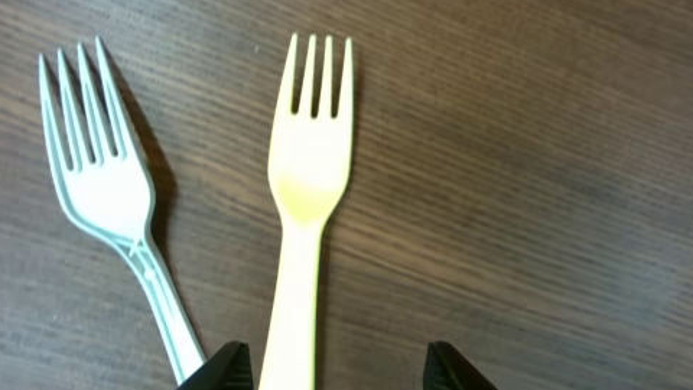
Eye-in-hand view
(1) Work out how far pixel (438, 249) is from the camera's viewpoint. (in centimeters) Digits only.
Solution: 16.2
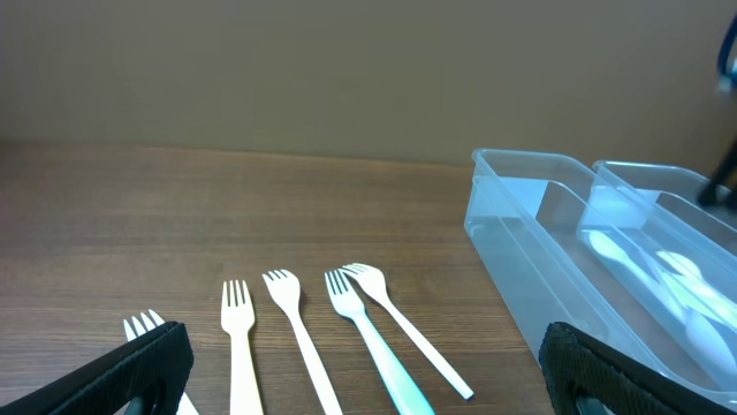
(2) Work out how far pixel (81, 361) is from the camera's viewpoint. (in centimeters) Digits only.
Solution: 26.3
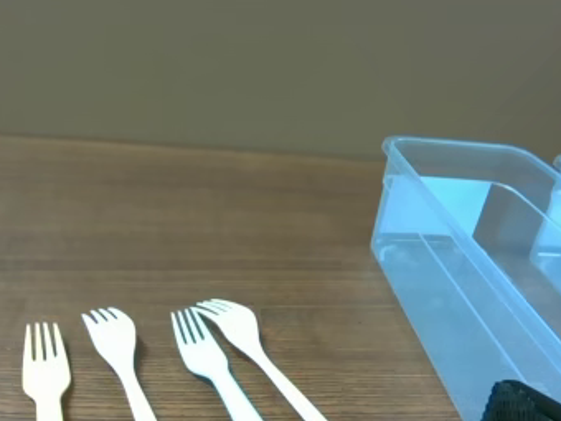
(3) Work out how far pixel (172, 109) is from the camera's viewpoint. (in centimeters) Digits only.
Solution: 60.0
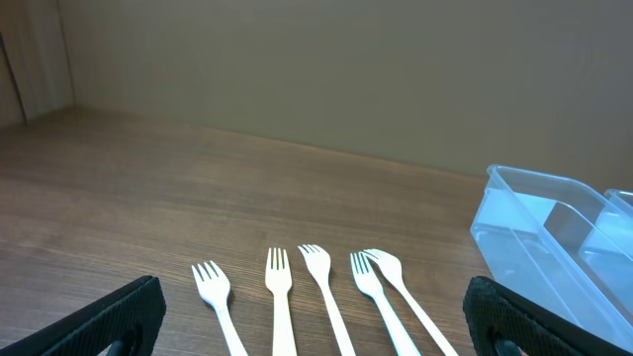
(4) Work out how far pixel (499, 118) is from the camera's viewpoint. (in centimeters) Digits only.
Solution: 57.2
